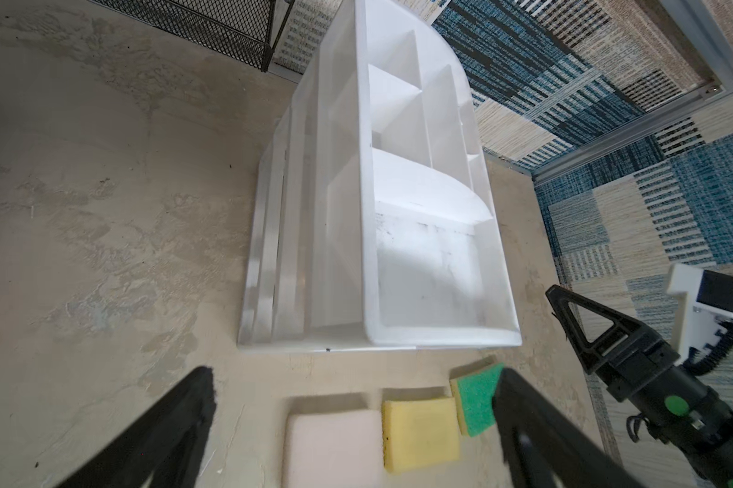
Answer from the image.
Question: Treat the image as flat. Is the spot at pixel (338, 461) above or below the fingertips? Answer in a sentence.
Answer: The spot at pixel (338, 461) appears below the fingertips in the image.

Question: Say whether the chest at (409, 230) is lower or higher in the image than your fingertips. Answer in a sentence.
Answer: The chest at (409, 230) is higher in the image.

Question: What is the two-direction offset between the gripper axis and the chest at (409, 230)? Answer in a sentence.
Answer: The alignment correction needed for the chest at (409, 230) in the end effector's frame is 3.9 centimetres to the right and 2.9 centimetres down.

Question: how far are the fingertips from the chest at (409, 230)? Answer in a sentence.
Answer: Measured from the fingertips, the chest at (409, 230) is 14.8 centimetres away.

